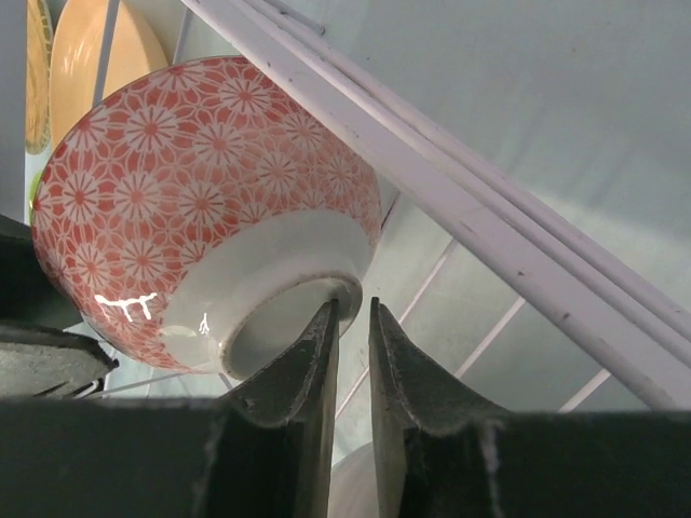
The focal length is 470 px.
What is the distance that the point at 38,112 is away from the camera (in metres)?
0.480

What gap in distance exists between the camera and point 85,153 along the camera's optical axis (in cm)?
12.1

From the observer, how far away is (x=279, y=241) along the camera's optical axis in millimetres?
123

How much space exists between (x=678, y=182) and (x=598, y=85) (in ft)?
0.122

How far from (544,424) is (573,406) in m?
0.149

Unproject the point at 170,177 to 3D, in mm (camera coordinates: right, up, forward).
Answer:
(-44, 21, 119)

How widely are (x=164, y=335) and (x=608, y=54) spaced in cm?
15.3

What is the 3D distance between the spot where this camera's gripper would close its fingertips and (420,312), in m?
0.058

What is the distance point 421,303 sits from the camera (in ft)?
0.649

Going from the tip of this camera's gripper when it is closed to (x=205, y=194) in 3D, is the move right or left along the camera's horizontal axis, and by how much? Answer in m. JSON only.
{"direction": "left", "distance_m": 0.038}

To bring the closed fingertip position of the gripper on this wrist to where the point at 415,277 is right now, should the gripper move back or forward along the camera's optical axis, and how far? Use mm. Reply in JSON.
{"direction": "forward", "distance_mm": 49}

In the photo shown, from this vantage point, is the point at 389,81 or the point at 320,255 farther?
the point at 389,81

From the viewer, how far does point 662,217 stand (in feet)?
0.437

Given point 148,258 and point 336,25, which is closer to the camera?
point 148,258

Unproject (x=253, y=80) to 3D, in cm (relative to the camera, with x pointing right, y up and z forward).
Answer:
(-2.5, 4.8, 12.7)

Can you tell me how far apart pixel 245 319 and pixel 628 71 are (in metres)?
0.131

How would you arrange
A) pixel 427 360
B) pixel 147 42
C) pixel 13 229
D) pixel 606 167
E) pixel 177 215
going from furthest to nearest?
pixel 147 42
pixel 13 229
pixel 606 167
pixel 177 215
pixel 427 360

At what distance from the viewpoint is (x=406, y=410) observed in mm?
67

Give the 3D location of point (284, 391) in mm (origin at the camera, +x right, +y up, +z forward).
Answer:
(-10, -23, 80)

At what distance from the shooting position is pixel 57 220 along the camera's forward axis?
0.125 metres

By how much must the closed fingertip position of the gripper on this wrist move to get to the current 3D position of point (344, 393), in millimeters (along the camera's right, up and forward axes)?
(-3, -52, 91)

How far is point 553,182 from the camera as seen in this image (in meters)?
0.153

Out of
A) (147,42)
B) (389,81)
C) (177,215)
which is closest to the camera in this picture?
(177,215)

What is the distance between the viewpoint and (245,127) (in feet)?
0.401

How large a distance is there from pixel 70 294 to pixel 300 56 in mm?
92

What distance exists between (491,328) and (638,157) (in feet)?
0.254

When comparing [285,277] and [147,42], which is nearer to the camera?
[285,277]
